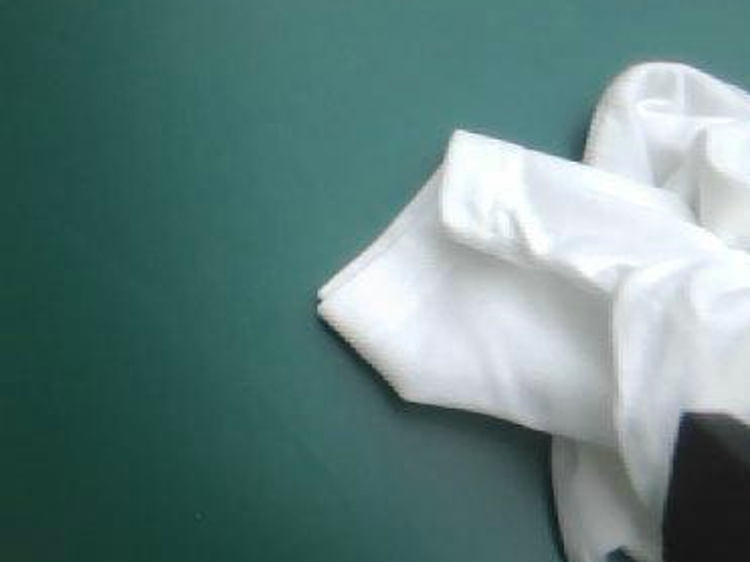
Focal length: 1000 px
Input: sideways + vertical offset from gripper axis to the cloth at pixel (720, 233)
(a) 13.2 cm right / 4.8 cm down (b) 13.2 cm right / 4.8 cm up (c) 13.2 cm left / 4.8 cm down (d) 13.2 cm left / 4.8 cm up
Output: a
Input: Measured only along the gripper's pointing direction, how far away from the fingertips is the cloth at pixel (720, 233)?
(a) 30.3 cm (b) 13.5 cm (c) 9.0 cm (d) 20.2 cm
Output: d
